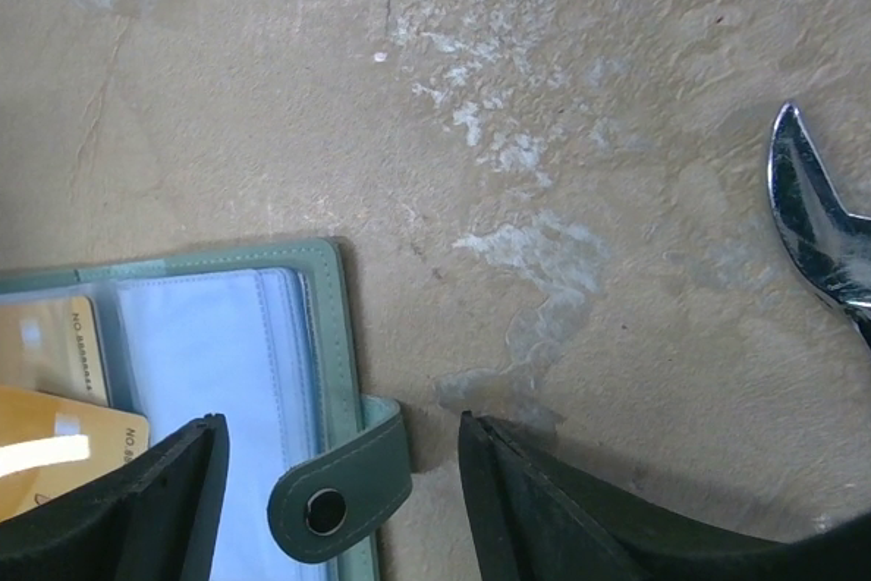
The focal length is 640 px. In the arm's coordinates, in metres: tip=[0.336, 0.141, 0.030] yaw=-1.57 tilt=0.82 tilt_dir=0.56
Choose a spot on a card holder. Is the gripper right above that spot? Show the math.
Card holder: at (239, 310)
Where the gripper would land: (342, 446)
Error right in the image ~ -0.038 m
Error up in the image ~ 0.028 m
Image right, in the arm's axes = (cos(yaw), sin(yaw)) = (cos(-1.57), sin(-1.57)) = (0.001, -1.000)
Image up, in the arm's axes = (-sin(yaw), cos(yaw)) = (1.000, 0.001)
Move = error right * image right + error up * image up = -0.038 * (0.001, -1.000) + 0.028 * (1.000, 0.001) = (0.028, 0.038) m
New position = tip + move = (0.336, 0.141) + (0.028, 0.038) = (0.364, 0.179) m
Length of the move = sqrt(0.028**2 + 0.038**2) = 0.047 m
Lined up (within 0.02 m)? 0.047 >= 0.02, so no
